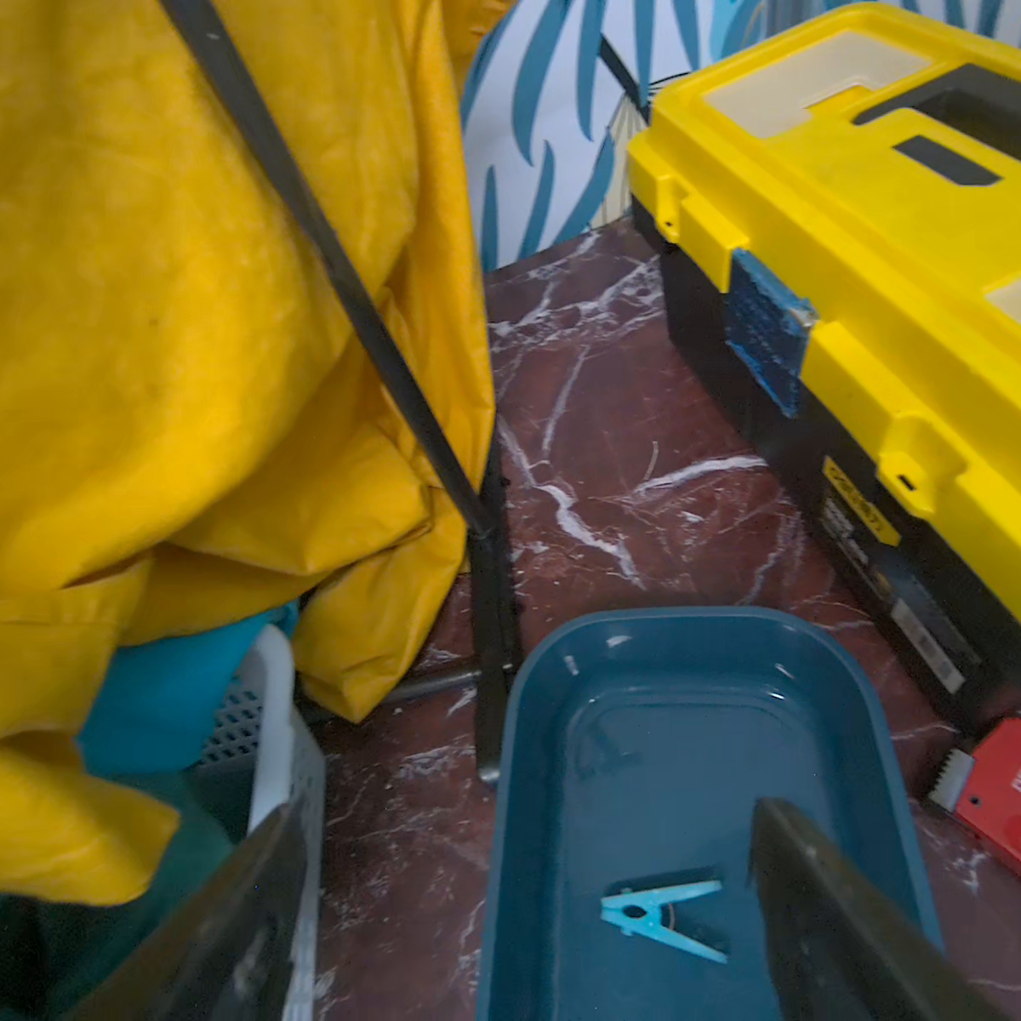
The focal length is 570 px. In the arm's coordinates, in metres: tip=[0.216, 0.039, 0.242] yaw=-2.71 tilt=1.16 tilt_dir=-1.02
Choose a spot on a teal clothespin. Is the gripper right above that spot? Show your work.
Teal clothespin: at (634, 909)
Going straight down, the gripper lands at: (658, 940)
Gap right in the picture ≈ -0.010 m
Gap up in the picture ≈ 0.012 m
Picture right, in the arm's axes = (cos(yaw), sin(yaw)) = (cos(-2.71), sin(-2.71)) = (-0.908, -0.418)
Picture up, in the arm's axes = (-sin(yaw), cos(yaw)) = (0.418, -0.908)
Move = gap right * picture right + gap up * picture up = -0.010 * (-0.908, -0.418) + 0.012 * (0.418, -0.908) = (0.014, -0.007) m
Goal = tip + move = (0.216, 0.039) + (0.014, -0.007) = (0.230, 0.032) m
Length of the move = sqrt(0.014^2 + (-0.007)^2) = 0.016 m
Lined up (within 0.02 m)? 0.016 < 0.02, so yes
